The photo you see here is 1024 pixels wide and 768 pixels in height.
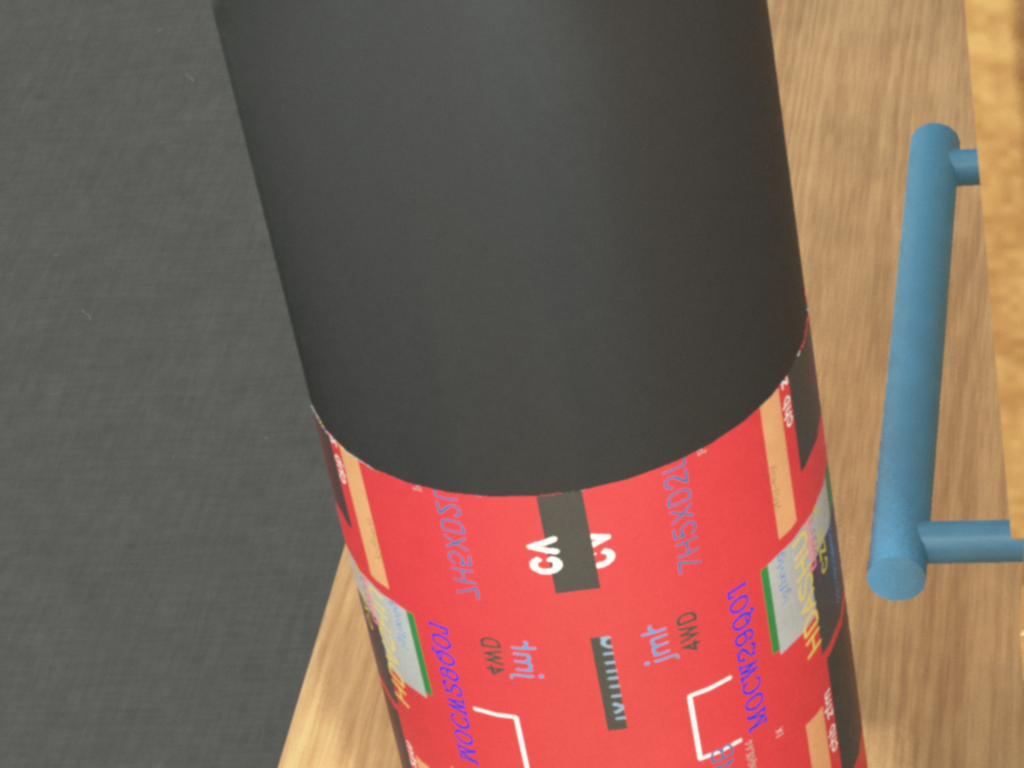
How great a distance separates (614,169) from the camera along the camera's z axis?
1.583 feet

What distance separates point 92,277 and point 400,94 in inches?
76.89

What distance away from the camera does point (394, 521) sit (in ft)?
1.751

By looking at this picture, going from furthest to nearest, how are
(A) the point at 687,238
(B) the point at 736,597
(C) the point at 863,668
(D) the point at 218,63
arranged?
(D) the point at 218,63 → (C) the point at 863,668 → (B) the point at 736,597 → (A) the point at 687,238

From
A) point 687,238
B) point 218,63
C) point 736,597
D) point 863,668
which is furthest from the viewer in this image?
point 218,63

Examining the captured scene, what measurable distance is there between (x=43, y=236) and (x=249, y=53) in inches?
78.65

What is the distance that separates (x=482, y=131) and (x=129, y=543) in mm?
1686

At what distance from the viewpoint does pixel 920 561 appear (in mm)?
582

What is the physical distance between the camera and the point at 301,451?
218.6cm

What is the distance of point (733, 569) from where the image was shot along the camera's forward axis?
53.6cm

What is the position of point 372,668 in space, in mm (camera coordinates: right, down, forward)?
(-32, 65, 725)

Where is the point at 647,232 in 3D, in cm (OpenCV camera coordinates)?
(2.1, -2.3, 49.1)

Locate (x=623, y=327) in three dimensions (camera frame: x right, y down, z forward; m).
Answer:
(0.018, -0.009, 0.499)

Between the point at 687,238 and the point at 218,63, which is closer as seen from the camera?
the point at 687,238

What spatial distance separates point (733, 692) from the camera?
21.67 inches

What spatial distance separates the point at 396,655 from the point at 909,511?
102 millimetres

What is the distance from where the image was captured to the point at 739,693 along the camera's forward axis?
0.551 metres

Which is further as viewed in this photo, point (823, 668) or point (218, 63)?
point (218, 63)

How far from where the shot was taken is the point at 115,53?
2.668 meters

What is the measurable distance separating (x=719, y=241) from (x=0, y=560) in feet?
5.545

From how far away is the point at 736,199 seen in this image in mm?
502

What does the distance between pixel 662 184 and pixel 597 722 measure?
0.349 feet
